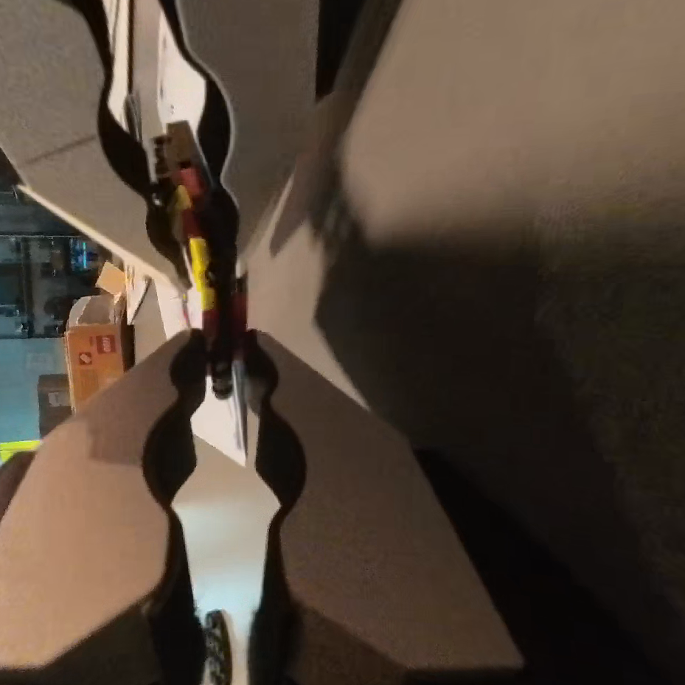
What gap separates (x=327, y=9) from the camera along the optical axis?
4.36 inches

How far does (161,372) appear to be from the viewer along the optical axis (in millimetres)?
109

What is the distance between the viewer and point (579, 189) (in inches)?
3.25

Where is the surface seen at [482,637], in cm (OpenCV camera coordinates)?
(1.5, 3.4, 6.9)

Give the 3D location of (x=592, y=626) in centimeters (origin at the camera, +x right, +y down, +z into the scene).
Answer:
(2.8, 3.4, 7.3)

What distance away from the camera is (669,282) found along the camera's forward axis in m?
0.072

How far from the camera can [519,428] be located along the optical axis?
0.091 meters

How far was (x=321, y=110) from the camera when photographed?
5.83 inches

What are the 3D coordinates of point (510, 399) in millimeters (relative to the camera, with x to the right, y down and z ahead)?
(23, 9, 92)

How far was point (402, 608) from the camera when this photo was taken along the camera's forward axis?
71 millimetres

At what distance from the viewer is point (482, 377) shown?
0.097m

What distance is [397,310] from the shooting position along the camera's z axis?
11.9 centimetres
